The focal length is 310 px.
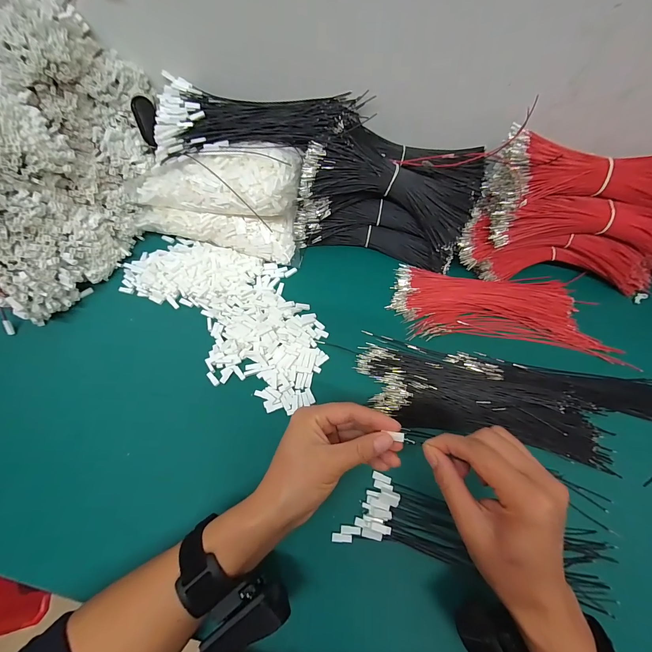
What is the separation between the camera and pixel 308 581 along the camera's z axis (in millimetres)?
294

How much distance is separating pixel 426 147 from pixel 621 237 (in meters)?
0.268

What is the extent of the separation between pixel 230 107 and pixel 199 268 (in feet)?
0.725

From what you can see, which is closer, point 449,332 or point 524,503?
point 524,503

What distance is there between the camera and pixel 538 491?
19.9 cm

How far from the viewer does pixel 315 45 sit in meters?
0.470

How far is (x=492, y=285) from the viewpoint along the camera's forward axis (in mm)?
414

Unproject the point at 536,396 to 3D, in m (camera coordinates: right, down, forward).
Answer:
(0.237, 0.080, 0.351)

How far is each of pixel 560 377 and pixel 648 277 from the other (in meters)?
0.206

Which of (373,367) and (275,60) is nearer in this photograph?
(373,367)

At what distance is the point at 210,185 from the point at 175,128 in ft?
0.290

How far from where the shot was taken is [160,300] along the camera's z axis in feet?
1.422

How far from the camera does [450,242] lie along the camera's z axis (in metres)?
0.413

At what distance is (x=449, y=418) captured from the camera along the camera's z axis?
1.142ft

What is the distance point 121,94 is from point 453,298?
534 millimetres

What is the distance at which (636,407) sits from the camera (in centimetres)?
36.0

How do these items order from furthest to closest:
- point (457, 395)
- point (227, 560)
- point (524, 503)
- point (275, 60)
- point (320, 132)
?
point (275, 60) → point (320, 132) → point (457, 395) → point (227, 560) → point (524, 503)

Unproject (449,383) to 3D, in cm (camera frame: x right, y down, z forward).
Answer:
(14.3, 6.6, 36.0)

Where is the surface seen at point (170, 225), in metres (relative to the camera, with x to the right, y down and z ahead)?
(-0.225, -0.145, 0.449)

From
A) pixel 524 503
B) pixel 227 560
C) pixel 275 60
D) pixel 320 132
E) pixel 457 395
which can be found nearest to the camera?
pixel 524 503

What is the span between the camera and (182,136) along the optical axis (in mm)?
409

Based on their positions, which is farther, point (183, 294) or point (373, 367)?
point (183, 294)

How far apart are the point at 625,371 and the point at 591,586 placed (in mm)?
234
